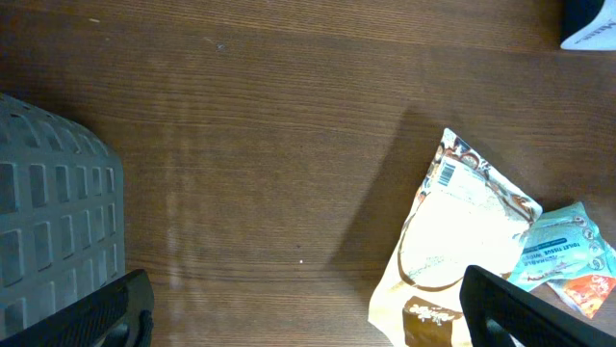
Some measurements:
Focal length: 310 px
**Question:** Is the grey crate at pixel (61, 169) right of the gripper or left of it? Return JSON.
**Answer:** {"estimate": "left"}

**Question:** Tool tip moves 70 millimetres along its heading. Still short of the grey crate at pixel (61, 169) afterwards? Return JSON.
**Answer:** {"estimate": true}

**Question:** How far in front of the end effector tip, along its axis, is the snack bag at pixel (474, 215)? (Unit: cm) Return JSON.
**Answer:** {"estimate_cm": 19.5}

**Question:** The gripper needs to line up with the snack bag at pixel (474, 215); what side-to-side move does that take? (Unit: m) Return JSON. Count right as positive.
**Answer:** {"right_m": 0.167}

